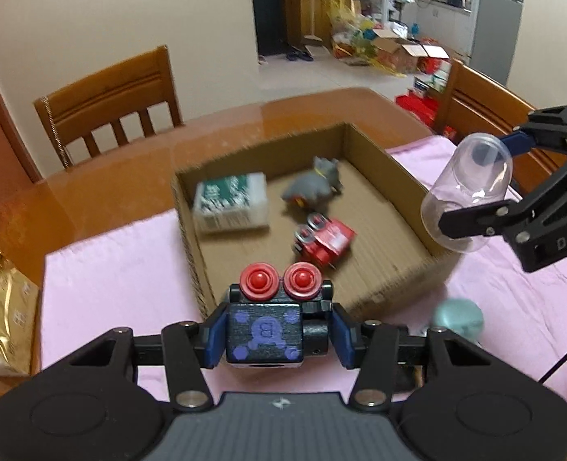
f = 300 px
pixel (51,194) z-depth (millimetres):
459
camera depth of the cardboard box @ (407,180) (millimetres):
322
lens-to-pixel (398,256) distance (millimetres):
318
pink cloth (x, y):
(121,282)
